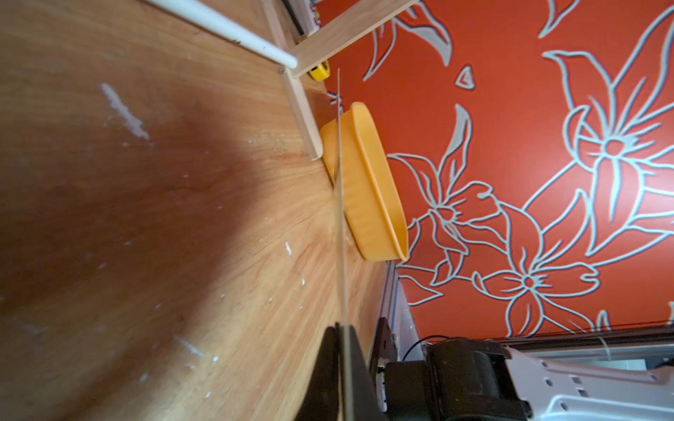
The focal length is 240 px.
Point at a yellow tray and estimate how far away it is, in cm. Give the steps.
Pixel: (373, 206)
Edge pixels: (347, 111), (387, 260)
Apparent span = √((387 - 347)² + (260 - 111)²) = 154 px
Actual span ≈ 21.1 cm
Depth = focal length · actual span / apparent span = 240 · 21.1 / 154 = 32.9 cm
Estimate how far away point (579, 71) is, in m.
0.411
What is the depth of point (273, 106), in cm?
26.0
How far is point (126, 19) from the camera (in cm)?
13.4
